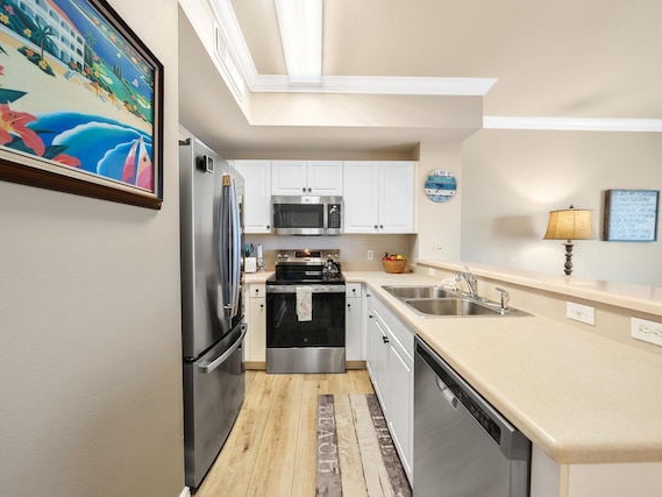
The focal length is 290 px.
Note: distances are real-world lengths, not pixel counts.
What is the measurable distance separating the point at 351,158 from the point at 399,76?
3.63 ft

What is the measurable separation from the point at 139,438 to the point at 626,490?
55.6 inches

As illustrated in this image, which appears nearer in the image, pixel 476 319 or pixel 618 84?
pixel 476 319

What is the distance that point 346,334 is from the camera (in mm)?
2842

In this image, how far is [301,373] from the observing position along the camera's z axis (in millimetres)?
2801

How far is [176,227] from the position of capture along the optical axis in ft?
4.26

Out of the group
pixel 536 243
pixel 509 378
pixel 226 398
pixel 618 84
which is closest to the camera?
pixel 509 378

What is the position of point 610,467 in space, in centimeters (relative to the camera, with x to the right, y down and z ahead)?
(56, 44, 58)

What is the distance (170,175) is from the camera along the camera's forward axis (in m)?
1.25

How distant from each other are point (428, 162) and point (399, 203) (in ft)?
1.72

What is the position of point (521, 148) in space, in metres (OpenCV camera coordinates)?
(2.40, -1.26, 3.62)

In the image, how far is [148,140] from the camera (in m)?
1.06

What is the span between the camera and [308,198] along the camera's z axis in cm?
308

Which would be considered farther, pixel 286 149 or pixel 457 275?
pixel 286 149

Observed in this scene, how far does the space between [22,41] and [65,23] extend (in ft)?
0.53

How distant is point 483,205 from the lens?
11.9 ft

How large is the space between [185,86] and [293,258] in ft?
6.51

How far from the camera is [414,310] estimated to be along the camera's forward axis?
5.20 feet

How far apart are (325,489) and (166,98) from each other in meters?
2.06

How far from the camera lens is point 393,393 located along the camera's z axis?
1.76m

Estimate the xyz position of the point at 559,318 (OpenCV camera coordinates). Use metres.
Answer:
(1.08, 0.33, 1.36)

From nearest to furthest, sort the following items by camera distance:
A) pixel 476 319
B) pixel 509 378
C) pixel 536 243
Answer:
pixel 509 378
pixel 476 319
pixel 536 243

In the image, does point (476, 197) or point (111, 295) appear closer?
point (111, 295)
